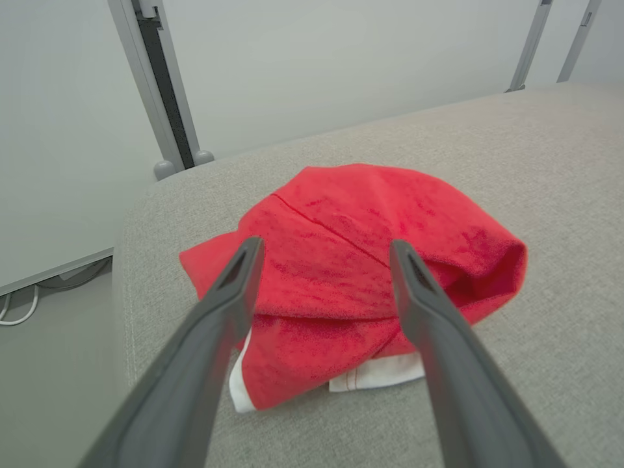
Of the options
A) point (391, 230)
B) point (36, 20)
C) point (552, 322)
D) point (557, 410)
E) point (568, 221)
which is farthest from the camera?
point (36, 20)

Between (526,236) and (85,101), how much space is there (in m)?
0.659

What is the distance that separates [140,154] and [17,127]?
18.0 centimetres

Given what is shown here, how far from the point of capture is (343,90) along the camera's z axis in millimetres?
755

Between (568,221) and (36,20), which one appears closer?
(568,221)

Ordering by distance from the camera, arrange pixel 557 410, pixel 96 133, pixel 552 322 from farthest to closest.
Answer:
pixel 96 133 → pixel 552 322 → pixel 557 410

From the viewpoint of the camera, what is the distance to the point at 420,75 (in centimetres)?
84.4

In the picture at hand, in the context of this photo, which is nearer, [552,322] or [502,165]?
[552,322]

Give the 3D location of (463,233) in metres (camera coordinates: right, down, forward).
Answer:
(0.071, 0.000, 0.145)

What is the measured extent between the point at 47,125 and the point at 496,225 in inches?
26.10

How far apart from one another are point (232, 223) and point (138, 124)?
0.418 metres

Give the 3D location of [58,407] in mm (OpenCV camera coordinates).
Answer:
(-426, 293, 534)

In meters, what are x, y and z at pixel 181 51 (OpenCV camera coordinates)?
(-0.227, -0.317, 0.551)

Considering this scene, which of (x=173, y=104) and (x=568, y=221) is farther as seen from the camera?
(x=173, y=104)

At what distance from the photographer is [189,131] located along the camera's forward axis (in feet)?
2.115

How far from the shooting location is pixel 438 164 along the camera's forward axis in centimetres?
36.2

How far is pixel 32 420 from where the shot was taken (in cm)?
51.9

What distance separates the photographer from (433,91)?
2.971 ft

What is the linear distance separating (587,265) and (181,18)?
2.133 feet

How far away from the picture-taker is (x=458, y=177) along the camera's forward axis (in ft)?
1.110

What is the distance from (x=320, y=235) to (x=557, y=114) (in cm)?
52.8

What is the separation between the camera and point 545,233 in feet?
0.889

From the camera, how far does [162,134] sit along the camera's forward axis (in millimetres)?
622
